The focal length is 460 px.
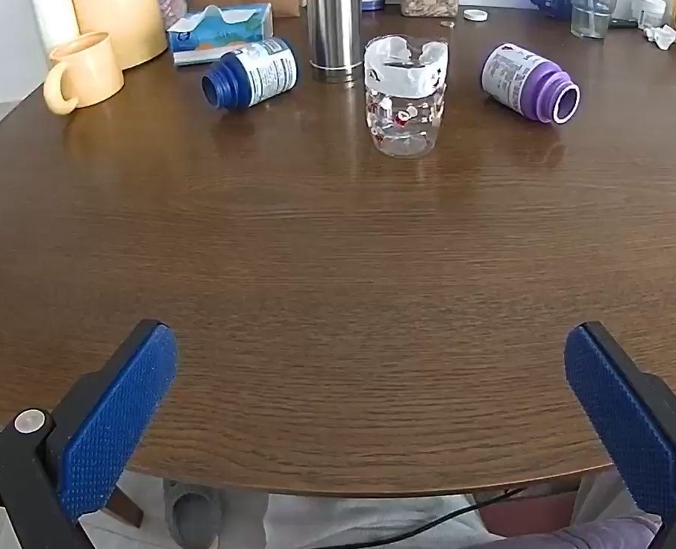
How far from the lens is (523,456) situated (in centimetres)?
20.2

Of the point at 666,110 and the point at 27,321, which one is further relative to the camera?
the point at 666,110

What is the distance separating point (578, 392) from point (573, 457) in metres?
0.130

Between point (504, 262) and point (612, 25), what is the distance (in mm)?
674

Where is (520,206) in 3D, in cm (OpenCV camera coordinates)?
(13.6, -4.8, 32.3)

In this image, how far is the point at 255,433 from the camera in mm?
223

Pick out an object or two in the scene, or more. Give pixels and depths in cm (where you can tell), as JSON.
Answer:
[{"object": "brown table", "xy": [343, 253], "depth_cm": 30.3}, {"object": "clear glass cup", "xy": [407, 97]}, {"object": "purple bottle", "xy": [530, 82], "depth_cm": 36.6}, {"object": "steel canister", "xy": [333, 15], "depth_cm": 43.0}, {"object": "blue bottle", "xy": [254, 78], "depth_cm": 41.4}]

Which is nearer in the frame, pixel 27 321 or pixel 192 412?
pixel 192 412

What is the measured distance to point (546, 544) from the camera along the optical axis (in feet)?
0.720

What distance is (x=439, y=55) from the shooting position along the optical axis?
0.317 metres

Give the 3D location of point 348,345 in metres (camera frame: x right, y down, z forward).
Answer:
(0.006, 0.040, 0.255)

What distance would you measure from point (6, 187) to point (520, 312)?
48.6 centimetres

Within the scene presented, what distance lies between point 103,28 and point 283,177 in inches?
15.89

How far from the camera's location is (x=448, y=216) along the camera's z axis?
32.1 centimetres

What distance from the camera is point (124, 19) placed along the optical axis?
1.685 feet

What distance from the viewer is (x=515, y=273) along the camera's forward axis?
0.919 feet

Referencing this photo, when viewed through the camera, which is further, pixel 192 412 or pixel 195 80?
pixel 195 80

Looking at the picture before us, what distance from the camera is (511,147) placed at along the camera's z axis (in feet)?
1.234
